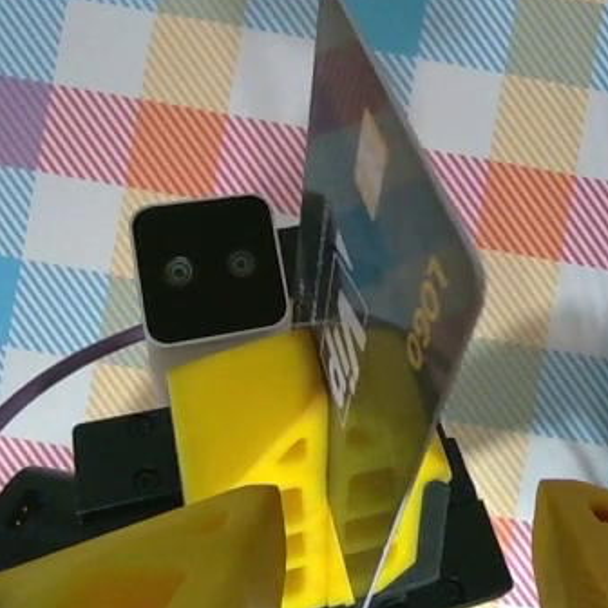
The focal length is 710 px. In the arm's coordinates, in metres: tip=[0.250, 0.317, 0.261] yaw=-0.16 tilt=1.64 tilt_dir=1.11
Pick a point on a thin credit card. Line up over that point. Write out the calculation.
Thin credit card: pixel (389, 275)
Going straight down, the gripper lands at: (406, 520)
Offset right in the image ≈ 0.031 m (measured parallel to the ground, though from here the point appears left of the landing spot)
Offset up in the image ≈ -0.004 m
Image right, in the arm's axes = (cos(yaw), sin(yaw)) = (cos(-0.16), sin(-0.16)) = (0.987, -0.159)
Image up, in the arm's axes = (-sin(yaw), cos(yaw)) = (0.159, 0.987)
Move = offset right × image right + offset up × image up = 0.031 × (0.987, -0.159) + (-0.004) × (0.159, 0.987) = (0.030, -0.009) m
New position = tip + move = (0.250, 0.317) + (0.030, -0.009) = (0.280, 0.308) m
Length of the move = √(0.030² + (-0.009)²) = 0.031 m
Lined up before moving (within 0.02 m)? 0.031 ≥ 0.02, so no
